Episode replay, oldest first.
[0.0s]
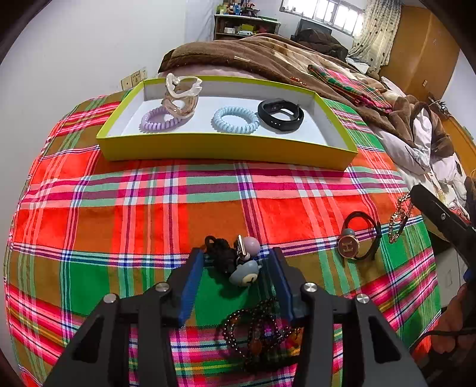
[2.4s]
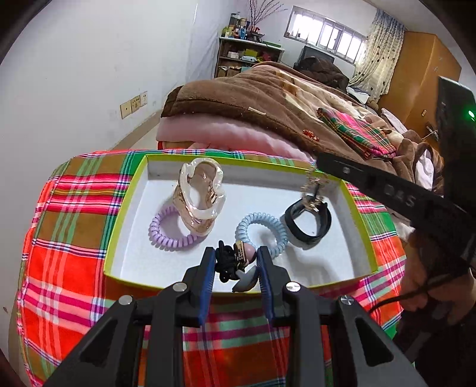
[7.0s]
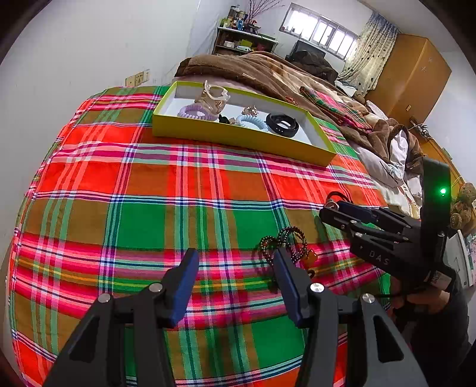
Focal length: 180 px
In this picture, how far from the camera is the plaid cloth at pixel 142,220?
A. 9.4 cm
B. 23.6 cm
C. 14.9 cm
C.
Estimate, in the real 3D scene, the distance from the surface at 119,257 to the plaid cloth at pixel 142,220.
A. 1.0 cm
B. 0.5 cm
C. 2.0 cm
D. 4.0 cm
D.
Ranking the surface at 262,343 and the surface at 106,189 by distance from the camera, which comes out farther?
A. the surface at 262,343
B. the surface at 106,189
B.
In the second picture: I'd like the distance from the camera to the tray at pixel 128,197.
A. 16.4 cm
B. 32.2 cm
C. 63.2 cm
A.
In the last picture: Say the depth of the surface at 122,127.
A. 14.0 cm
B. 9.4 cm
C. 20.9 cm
C.
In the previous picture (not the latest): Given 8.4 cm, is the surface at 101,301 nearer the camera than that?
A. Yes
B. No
B.
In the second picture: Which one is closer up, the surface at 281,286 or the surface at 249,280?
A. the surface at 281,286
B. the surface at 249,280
A.
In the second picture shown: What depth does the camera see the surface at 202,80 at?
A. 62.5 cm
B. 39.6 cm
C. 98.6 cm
B.
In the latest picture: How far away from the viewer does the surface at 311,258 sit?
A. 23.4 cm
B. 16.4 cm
B.
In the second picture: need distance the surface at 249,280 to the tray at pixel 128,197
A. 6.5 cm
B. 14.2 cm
B.
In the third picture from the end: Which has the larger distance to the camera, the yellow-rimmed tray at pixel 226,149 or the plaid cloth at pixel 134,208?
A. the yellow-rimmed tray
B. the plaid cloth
A.
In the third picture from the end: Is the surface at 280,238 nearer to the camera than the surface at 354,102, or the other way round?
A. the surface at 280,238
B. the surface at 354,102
A.
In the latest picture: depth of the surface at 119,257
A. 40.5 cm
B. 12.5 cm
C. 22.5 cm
B.
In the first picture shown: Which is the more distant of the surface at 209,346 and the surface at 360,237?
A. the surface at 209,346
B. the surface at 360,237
B.
